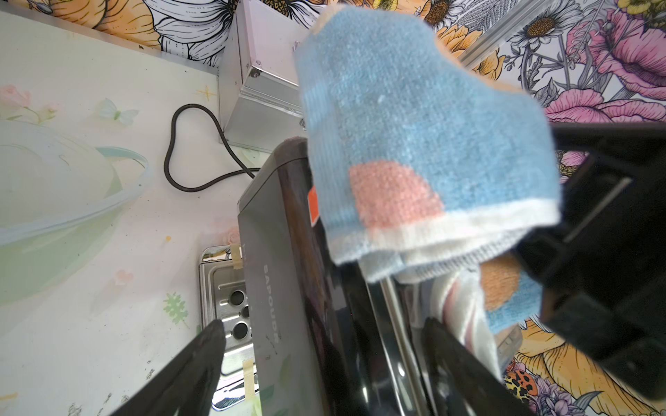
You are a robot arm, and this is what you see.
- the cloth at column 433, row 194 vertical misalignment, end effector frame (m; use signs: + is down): -0.056
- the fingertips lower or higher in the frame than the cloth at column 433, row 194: lower
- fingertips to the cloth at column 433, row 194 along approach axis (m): 0.006
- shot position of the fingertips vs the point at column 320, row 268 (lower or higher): lower
